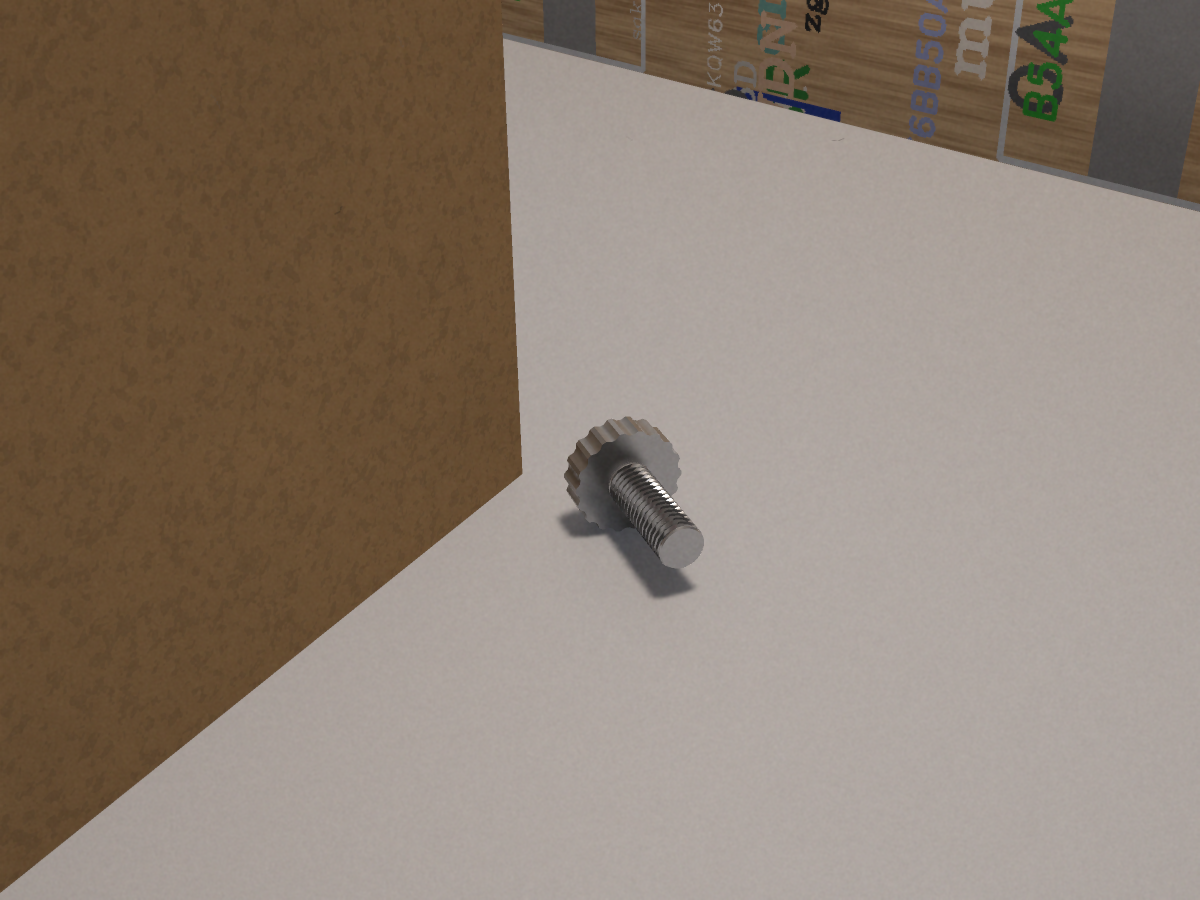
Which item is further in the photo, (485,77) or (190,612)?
(485,77)

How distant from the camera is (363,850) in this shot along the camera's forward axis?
237mm

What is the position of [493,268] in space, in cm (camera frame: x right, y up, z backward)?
(-2.2, 3.7, -30.5)

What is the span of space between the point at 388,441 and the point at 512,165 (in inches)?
9.78

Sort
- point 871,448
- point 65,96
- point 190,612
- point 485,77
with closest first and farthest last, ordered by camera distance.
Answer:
point 65,96, point 190,612, point 485,77, point 871,448

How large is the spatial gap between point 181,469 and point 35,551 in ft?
0.096

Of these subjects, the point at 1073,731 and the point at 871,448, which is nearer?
the point at 1073,731

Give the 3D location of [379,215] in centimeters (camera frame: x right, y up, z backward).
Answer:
(-4.0, 4.3, -26.8)

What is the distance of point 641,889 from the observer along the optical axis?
22.9cm

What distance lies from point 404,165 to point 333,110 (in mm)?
23

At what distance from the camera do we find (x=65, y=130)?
0.668 feet

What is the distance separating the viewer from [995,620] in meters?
0.287

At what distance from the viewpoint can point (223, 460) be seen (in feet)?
0.816

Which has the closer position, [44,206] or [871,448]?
[44,206]

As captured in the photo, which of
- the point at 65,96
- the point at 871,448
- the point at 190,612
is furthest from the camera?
the point at 871,448

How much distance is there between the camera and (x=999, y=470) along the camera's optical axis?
1.100 ft

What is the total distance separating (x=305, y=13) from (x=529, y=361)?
15.7cm

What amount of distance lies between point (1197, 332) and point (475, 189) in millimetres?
213

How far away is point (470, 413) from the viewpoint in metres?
0.311

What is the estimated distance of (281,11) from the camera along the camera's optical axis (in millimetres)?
233

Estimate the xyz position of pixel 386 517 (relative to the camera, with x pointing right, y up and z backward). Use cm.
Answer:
(-4.3, -1.3, -29.4)

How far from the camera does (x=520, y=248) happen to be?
451 millimetres

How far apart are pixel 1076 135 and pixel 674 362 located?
0.822 ft
